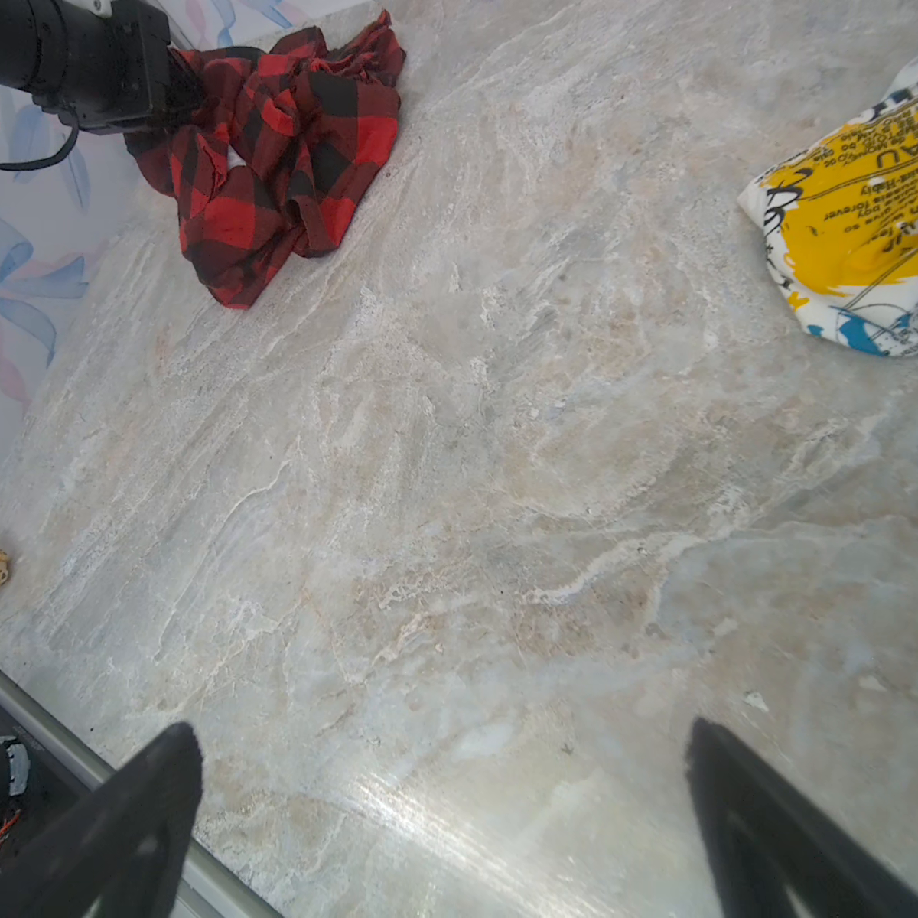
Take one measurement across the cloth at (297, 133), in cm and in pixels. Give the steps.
Physical size ≈ 21.1 cm
Edges: (176, 198), (395, 81)
Apparent size = √((395 − 176)² + (198 − 81)²) = 248 px
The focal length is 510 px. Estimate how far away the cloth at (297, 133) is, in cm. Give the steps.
Distance = focal length × physical size / apparent size = 510 × 21.1 / 248 = 43.4 cm
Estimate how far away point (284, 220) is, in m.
0.447
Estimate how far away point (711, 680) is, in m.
0.231
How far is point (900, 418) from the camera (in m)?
0.233
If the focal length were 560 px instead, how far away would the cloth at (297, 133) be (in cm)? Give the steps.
Distance = focal length × physical size / apparent size = 560 × 21.1 / 248 = 47.6 cm
